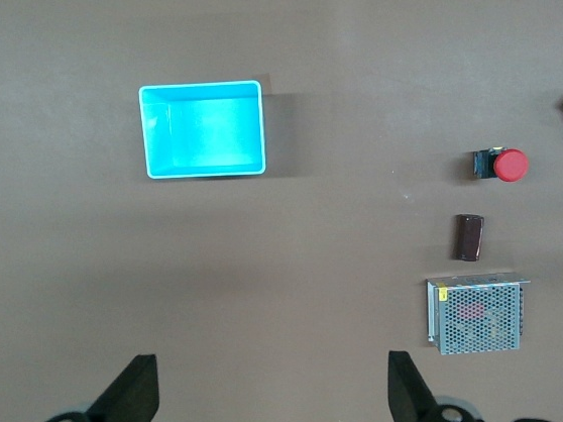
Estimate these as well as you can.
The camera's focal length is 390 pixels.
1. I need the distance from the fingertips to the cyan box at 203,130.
Roughly 16.8 inches
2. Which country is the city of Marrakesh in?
Morocco
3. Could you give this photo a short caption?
An empty bin and a few electrical-looking parts lie spread out in front of a robot gripper.
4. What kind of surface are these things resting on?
They are resting on a plain, smooth, greyish-brown surface.
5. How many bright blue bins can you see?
There is one bright blue bin.
